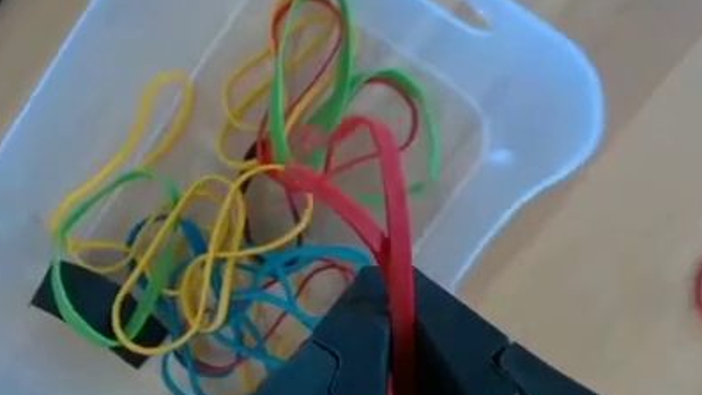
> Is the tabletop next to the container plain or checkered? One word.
Plain
> Does the spot at x=221, y=330 fall at a range of less than 10 centimetres from the camera? Write 1 for yes and 0 for no.
0
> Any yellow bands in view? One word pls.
Yes
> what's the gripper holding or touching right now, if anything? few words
A red rubber band
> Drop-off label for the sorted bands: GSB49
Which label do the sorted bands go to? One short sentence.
The sorted bands go to GSB49.
> Find the depth of the bin at pixel x=526, y=100. Roughly is fine. Don't use digits.
Twenty-four centimetres
